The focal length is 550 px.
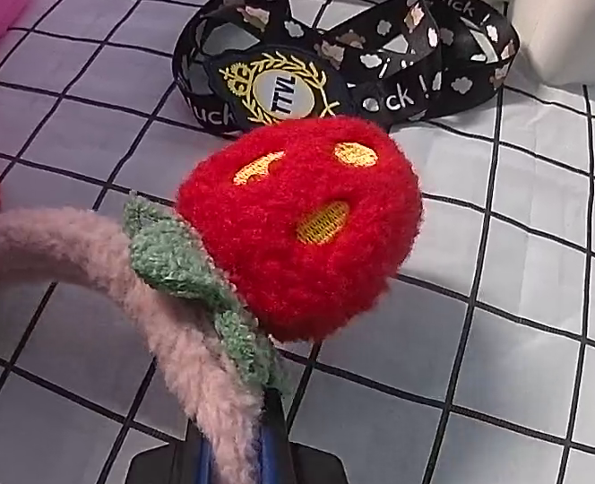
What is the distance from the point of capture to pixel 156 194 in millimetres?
203

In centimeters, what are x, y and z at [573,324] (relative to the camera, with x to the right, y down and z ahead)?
(10.5, 3.0, 18.7)

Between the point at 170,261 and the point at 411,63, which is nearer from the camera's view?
the point at 170,261

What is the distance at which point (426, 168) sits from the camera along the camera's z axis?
21.8cm

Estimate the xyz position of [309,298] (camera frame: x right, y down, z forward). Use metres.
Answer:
(0.003, 0.012, 0.116)

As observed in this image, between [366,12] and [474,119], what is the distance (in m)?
0.071

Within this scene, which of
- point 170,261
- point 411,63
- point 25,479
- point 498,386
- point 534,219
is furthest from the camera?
point 411,63

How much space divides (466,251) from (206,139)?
4.37 inches

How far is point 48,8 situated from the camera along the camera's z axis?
0.864 feet

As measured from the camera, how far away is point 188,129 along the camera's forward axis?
0.222 meters

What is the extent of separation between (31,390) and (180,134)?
0.117 meters

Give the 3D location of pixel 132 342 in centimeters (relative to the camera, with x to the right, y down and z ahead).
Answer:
(-5.5, 3.3, 17.5)

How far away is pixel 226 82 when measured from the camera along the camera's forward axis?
0.683 ft

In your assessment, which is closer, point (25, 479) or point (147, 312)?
point (147, 312)

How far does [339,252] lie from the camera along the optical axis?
0.118m

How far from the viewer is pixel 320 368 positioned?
0.575 feet

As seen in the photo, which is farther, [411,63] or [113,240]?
[411,63]

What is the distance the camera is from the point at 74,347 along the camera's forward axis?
172mm

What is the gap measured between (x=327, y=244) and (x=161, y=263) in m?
0.035

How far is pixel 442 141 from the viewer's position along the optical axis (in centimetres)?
22.6

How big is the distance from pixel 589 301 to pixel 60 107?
237 mm

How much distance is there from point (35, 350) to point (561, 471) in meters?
0.185

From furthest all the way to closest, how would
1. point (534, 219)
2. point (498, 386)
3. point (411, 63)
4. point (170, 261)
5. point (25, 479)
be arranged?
point (411, 63) > point (534, 219) > point (498, 386) > point (25, 479) > point (170, 261)
